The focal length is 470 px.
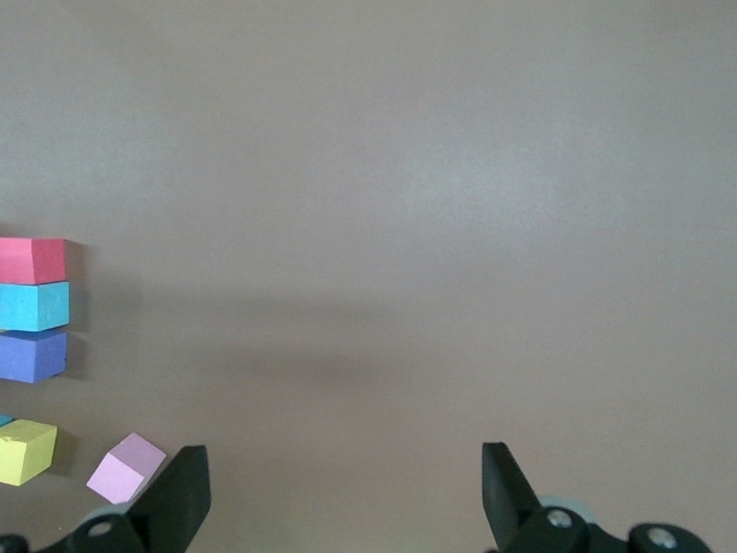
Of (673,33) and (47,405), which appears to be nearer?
(673,33)

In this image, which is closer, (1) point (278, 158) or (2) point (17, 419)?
(1) point (278, 158)

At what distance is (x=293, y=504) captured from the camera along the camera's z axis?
0.679 metres

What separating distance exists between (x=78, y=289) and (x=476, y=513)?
65.5 cm

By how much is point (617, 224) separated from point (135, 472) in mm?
724

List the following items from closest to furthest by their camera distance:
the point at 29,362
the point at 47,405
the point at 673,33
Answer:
the point at 673,33, the point at 29,362, the point at 47,405

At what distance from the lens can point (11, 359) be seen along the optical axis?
24.65 inches

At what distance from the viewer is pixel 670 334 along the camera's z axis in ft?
2.024

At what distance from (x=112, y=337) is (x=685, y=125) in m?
0.833

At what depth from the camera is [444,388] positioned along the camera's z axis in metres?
0.647

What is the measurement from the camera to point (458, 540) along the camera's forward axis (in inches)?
26.25

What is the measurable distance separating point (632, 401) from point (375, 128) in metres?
0.513

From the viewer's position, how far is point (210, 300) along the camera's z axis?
0.658 meters

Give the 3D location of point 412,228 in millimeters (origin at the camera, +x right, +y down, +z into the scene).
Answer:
(59, -65, 628)

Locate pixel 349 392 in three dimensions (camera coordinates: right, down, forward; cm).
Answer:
(-2.6, 16.3, 65.6)

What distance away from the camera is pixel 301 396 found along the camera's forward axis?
662 millimetres

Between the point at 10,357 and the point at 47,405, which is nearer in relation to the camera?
the point at 10,357

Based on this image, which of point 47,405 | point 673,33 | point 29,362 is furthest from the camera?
point 47,405

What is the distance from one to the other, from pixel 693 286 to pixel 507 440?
0.325 m

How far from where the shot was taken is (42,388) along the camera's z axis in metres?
0.689

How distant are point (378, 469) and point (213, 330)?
307 mm

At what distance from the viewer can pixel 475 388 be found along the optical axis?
0.644 meters

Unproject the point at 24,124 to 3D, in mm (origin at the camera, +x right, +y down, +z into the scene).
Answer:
(-478, -211, 653)
